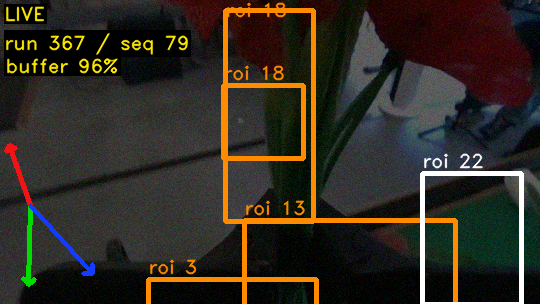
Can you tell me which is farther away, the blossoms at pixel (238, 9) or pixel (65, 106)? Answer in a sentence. Of the blossoms at pixel (238, 9) and pixel (65, 106), the camera is farther from pixel (65, 106).
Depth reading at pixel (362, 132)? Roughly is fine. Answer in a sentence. The camera sees pixel (362, 132) at a depth of 206 cm.
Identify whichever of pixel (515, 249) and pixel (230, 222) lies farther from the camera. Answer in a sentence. Of pixel (515, 249) and pixel (230, 222), the more distant from the viewpoint is pixel (230, 222).
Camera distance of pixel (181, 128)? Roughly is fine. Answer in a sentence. Relative to the camera, pixel (181, 128) sits at a depth of 201 cm.
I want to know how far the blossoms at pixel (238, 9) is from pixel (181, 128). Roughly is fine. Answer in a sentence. A straight line from the blossoms at pixel (238, 9) to pixel (181, 128) would be 202 cm long.
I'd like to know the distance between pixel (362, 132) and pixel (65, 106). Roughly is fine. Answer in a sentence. The distance separating pixel (362, 132) and pixel (65, 106) is roughly 210 cm.
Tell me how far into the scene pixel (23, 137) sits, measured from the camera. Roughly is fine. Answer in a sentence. From where the picture was taken, pixel (23, 137) is about 187 cm away.
